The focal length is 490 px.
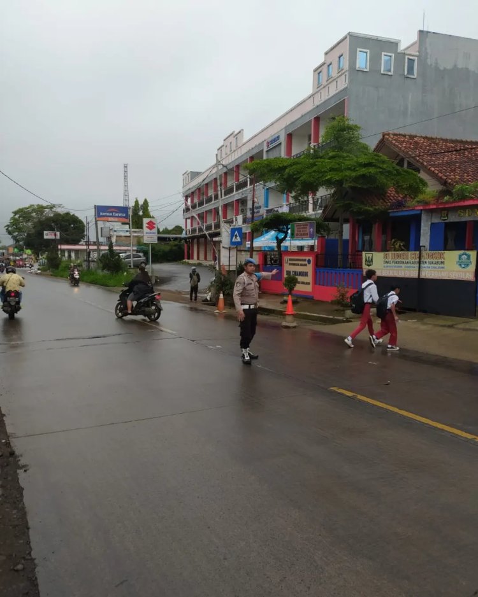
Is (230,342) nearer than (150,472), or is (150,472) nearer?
(150,472)

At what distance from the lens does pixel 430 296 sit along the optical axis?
1423cm

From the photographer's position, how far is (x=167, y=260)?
6931 centimetres

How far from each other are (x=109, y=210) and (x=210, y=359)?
1785 inches

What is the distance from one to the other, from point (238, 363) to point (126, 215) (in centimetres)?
4697

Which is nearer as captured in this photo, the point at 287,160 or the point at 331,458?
the point at 331,458

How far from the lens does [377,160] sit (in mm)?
17609

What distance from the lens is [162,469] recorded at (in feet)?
13.8

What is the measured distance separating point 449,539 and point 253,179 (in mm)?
20764

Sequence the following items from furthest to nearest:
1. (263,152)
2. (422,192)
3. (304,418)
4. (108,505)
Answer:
1. (263,152)
2. (422,192)
3. (304,418)
4. (108,505)

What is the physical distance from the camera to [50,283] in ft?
117

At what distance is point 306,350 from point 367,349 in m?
1.33

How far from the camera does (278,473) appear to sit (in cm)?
411

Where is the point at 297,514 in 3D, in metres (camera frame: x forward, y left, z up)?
(3.46, -0.41, -1.51)

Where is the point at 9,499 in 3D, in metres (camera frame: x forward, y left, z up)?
(3.72, 1.72, -1.51)

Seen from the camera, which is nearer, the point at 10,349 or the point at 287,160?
the point at 10,349

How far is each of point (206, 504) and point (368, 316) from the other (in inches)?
295

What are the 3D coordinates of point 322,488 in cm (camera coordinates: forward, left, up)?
(385, -65, -148)

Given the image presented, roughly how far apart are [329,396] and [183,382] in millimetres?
2103

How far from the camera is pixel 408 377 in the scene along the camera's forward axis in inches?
303

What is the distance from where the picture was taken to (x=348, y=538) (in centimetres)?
316

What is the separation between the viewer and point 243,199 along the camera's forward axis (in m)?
46.5

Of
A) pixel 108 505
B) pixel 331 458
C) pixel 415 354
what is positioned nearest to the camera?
pixel 108 505
